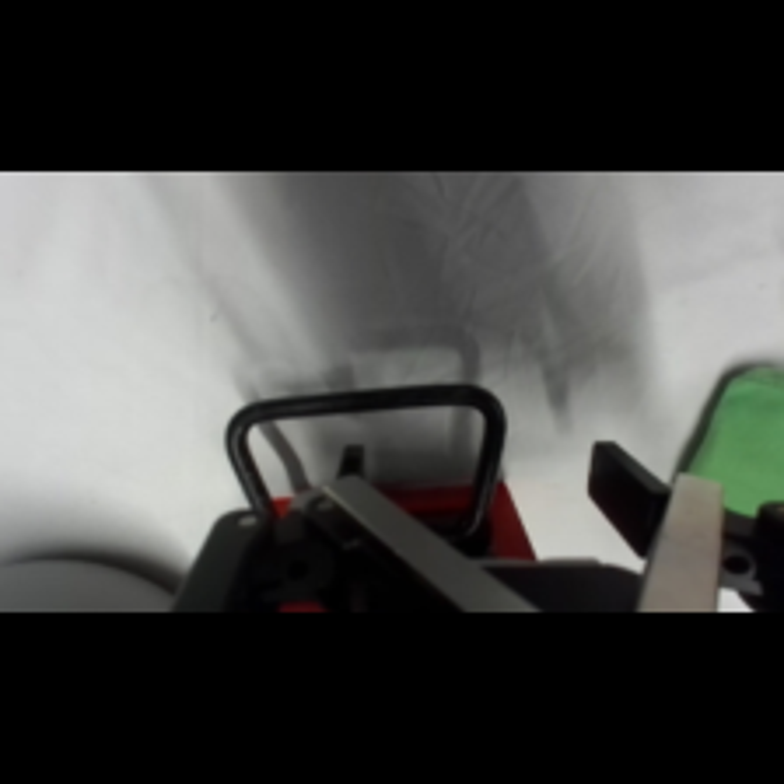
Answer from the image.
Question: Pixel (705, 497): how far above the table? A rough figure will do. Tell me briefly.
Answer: Measured up from the table, pixel (705, 497) is at 8 centimetres.

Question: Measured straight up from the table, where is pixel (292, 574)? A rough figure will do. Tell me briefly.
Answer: Relative to the table, the height of pixel (292, 574) is 9 centimetres.

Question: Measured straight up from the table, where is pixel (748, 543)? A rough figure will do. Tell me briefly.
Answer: Pixel (748, 543) is 8 centimetres above the table.

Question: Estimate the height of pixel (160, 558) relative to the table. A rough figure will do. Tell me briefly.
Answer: Relative to the table, the height of pixel (160, 558) is 0 centimetres.

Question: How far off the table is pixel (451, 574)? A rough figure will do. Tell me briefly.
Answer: Pixel (451, 574) is 11 centimetres above the table.

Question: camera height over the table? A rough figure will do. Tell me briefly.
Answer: The lens's height over the table is 16 centimetres.

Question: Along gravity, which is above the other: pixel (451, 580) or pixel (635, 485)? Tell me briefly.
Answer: Of pixel (451, 580) and pixel (635, 485), pixel (451, 580) is higher.

